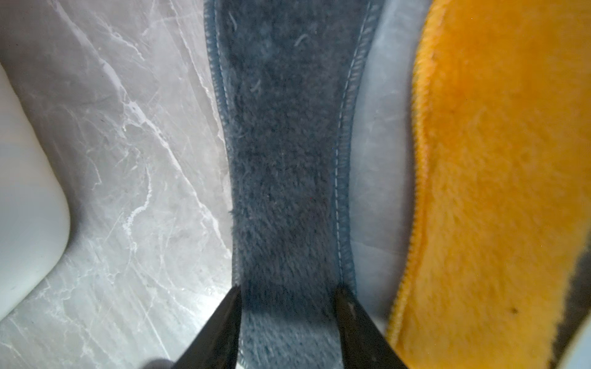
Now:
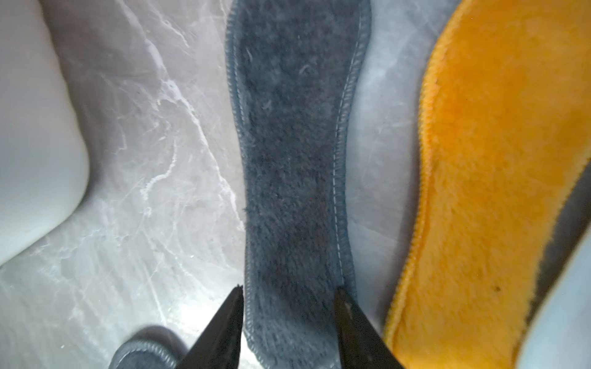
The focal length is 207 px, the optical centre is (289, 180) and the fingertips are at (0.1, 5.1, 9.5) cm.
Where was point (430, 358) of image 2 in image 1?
out of view
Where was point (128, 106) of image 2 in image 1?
[95, 137]
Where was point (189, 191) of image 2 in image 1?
[170, 221]
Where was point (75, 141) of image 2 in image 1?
[49, 183]
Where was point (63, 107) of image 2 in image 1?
[31, 148]
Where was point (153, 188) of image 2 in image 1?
[134, 221]
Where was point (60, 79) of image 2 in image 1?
[24, 119]
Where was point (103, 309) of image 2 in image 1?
[109, 345]
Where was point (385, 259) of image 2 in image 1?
[389, 278]
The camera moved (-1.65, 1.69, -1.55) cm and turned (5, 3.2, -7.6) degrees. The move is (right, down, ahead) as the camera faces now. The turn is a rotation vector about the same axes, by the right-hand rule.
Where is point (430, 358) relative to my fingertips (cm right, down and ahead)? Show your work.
Same point in image 1: out of view, so can't triangulate
Depth by eye ~ 9.8 cm
Right of the camera ~ 6.7 cm
Down from the camera ~ 7.9 cm
From the fingertips = (right, down, depth) - fingertips = (6.7, 7.9, 9.8) - (0.1, 5.1, 9.5) = (6.6, 2.8, 0.3) cm
Between the fingers? no
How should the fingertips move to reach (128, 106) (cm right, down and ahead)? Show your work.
Same point in image 1: (95, 137)
Lens distortion: small
With the camera's turn undone = (95, 137) rotated by (-5, -3.2, 7.6) degrees = (83, 127)
Parallax in x = 83 - 128 = -45 px
Pixels from centre = 83 - 289 = -206 px
Depth = (focal length * move right - pixels from centre * move ahead) / parallax = (207 * (-1.65) - (-206) * (-1.55)) / (-45) = (-341.55 - 319.3) / (-45) = -660.85 / (-45) = 14.7 cm
Right of the camera ~ -11.4 cm
Down from the camera ~ -4.9 cm
From the fingertips = (right, down, depth) - fingertips = (-11.4, -4.9, 14.7) - (0.1, 5.1, 9.5) = (-11.5, -10.0, 5.2) cm
Between the fingers? no
